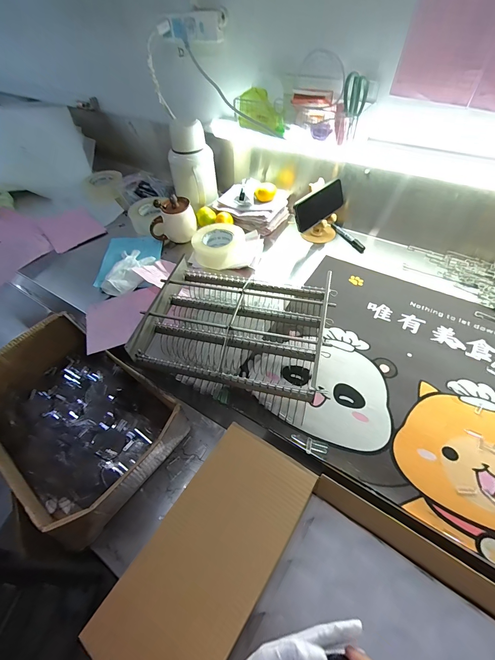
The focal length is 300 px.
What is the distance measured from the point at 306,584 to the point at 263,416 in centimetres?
25.9

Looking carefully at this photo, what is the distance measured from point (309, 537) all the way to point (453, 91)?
2.746 ft

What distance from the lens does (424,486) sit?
43.4cm

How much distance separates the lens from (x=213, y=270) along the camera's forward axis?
29.99 inches

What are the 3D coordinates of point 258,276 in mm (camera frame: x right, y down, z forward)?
(29, -142, 794)

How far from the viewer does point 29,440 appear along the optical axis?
61.2 cm

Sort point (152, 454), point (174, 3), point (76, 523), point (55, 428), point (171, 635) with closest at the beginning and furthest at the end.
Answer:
point (171, 635)
point (76, 523)
point (152, 454)
point (55, 428)
point (174, 3)

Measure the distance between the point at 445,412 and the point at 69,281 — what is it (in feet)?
3.659

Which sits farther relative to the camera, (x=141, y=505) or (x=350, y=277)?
(x=350, y=277)

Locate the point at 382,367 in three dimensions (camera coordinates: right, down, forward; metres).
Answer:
(0.253, 0.069, 0.562)

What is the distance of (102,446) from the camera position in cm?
60.5

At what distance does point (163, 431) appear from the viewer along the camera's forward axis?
52.7cm

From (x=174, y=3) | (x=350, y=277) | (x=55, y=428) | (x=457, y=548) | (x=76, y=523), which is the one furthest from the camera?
(x=174, y=3)

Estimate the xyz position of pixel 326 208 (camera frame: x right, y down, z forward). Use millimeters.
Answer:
(207, -317, 788)

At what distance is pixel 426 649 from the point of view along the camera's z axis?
16.23 inches

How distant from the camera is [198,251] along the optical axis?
2.528 feet

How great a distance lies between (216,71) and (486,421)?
985 millimetres

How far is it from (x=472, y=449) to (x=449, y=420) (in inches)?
1.92

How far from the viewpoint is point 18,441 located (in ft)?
2.019

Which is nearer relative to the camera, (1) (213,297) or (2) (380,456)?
(2) (380,456)

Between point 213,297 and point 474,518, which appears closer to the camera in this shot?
point 474,518

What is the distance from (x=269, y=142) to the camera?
1.047 metres

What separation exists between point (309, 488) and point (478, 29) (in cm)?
79.3
